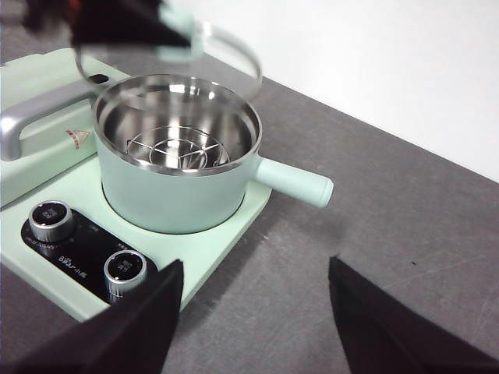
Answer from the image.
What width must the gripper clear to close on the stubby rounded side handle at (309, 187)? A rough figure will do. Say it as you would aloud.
Three centimetres.
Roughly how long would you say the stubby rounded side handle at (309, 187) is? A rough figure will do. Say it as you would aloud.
Eight centimetres.
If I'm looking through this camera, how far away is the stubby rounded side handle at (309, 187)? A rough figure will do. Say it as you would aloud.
Thirty-four centimetres.
